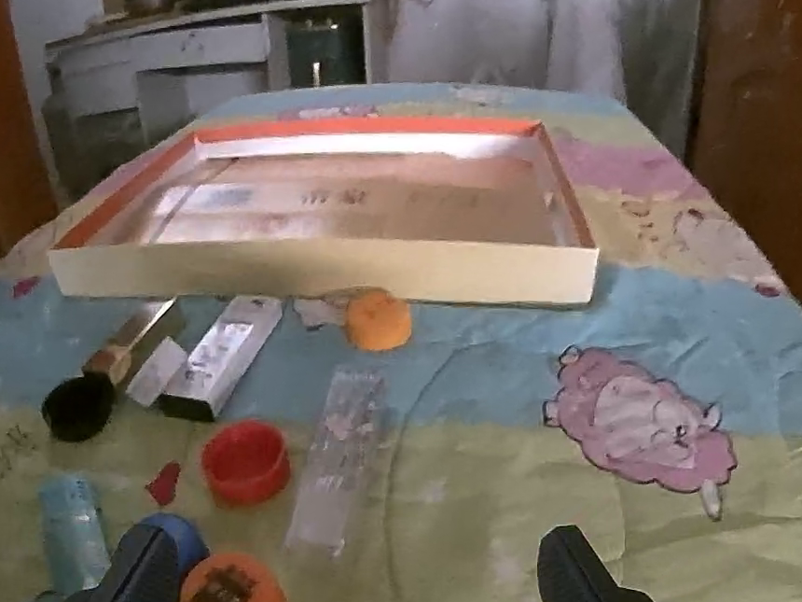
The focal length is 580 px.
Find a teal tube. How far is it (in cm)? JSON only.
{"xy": [71, 530], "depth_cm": 17.6}
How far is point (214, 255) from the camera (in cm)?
28.2
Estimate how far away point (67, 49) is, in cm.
165.3
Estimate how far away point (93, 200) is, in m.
0.44
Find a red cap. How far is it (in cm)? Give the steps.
Location: (245, 462)
Endpoints: (203, 475), (288, 452)
Span in pixels = √((288 - 203)² + (475 - 452)²) = 88 px
Physical span ≈ 3.1 cm
Depth = focal length × physical span / span in pixels = 580 × 3.1 / 88 = 20.4 cm
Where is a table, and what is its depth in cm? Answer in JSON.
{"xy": [654, 488], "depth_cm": 18.4}
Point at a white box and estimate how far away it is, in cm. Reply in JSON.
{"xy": [225, 362], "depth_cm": 24.0}
